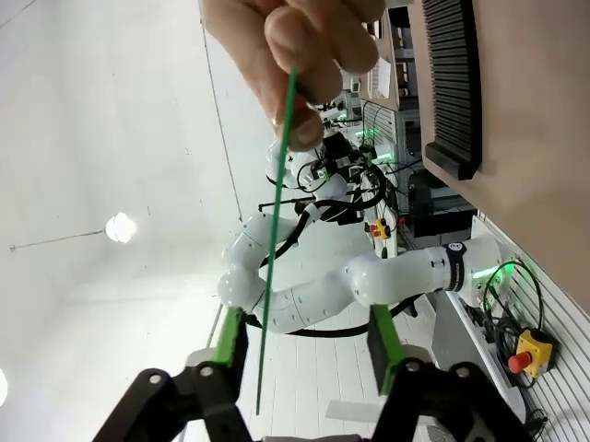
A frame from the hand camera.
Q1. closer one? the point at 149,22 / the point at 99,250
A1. The point at 149,22

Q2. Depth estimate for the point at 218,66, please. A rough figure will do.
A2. 4.4 m

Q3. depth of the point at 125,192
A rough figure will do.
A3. 5.1 m

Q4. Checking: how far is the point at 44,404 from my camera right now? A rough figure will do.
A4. 2.4 m

